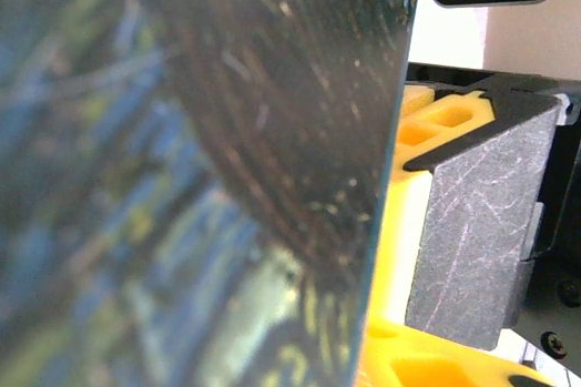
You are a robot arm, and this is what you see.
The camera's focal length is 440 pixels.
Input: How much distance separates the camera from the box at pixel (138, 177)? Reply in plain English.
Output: 4.1 centimeters, roughly.
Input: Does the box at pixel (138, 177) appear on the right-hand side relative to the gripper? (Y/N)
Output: N
